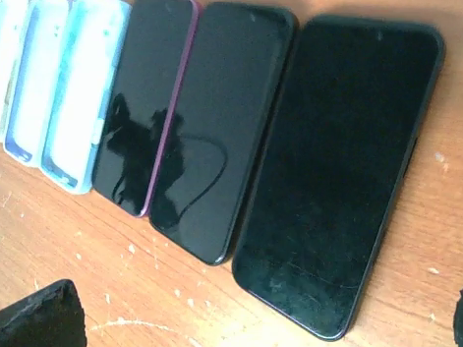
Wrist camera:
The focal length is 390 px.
how much do we translate the arm in the plane at right angles to the fingers to target the dark phone seen at <162, 24>
Report lengths in mm. A rough figure will do. Tell me briefly.
Move the gripper 70 millimeters left and 38 millimeters up.

How far away along the pointing direction is the dark phone seen at <162, 24> from the gripper fingertips (mm)? A rough figure will do. Tell me briefly.
196 millimeters in the pointing direction.

